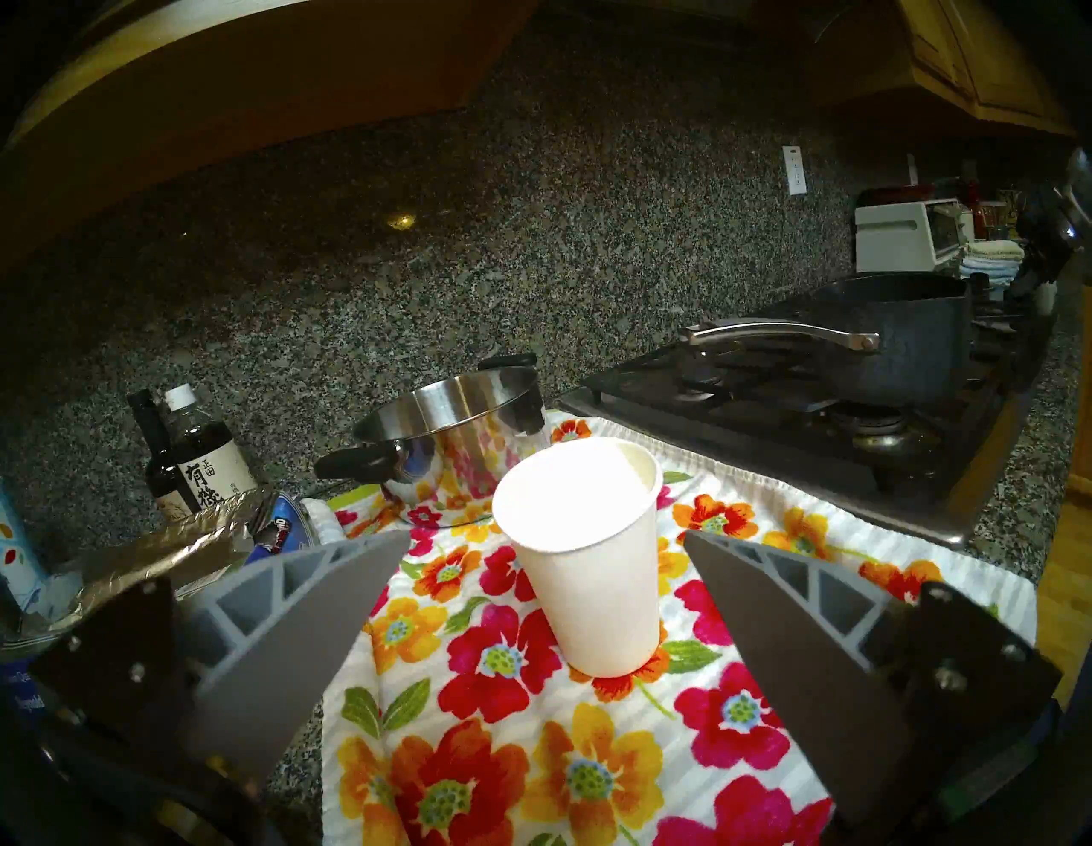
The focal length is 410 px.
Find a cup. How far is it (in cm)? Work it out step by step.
Position in the image: (574, 506)
Opposite edges: (574, 667), (578, 440)
Apparent size = √((578 - 574)² + (667 - 440)²) = 227 px
True size ≈ 12.3 cm
Depth = focal length · true size / apparent size = 410 · 12.3 / 227 = 22.2 cm
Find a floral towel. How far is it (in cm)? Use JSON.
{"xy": [464, 735], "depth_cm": 19.6}
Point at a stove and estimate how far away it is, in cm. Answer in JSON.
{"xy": [748, 404], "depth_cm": 43.8}
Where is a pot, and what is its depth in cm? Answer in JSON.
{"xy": [441, 444], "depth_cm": 33.5}
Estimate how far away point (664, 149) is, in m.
0.696
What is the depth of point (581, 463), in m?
0.232
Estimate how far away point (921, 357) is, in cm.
29.6
